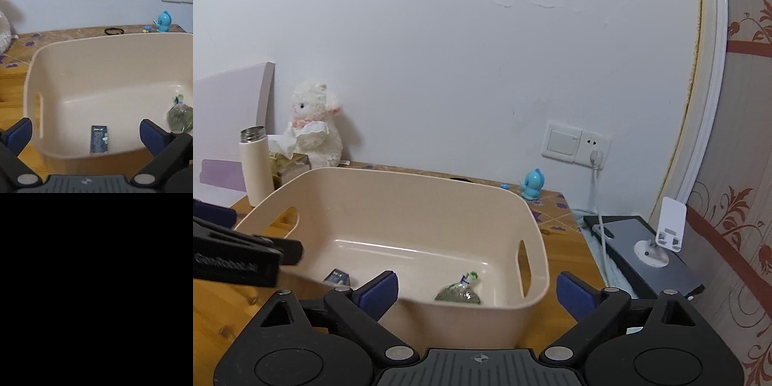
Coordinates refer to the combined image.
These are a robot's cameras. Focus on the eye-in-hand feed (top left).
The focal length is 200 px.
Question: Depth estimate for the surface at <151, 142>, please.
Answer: 5.0 in.

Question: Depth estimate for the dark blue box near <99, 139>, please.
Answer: 11.7 in.

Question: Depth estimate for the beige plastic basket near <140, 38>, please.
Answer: 12.8 in.

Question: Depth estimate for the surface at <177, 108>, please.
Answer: 12.7 in.

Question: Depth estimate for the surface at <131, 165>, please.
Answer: 6.7 in.

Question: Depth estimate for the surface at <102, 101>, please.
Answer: 14.5 in.

